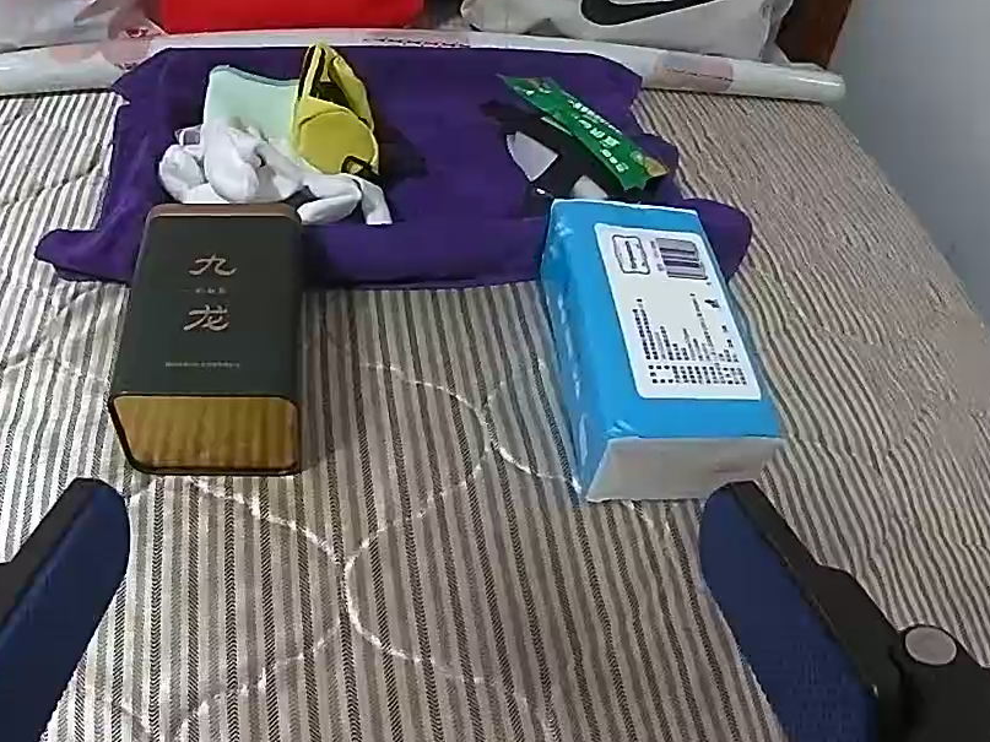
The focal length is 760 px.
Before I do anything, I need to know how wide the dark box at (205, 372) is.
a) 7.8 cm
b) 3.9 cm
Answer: a
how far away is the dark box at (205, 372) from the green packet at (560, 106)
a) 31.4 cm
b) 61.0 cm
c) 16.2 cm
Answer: a
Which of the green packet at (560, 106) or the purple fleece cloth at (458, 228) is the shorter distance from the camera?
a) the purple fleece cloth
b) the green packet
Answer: a
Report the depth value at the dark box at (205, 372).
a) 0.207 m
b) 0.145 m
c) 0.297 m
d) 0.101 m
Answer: c
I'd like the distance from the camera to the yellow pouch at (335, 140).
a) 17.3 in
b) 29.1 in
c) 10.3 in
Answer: a
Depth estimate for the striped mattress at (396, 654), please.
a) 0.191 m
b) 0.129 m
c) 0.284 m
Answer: c
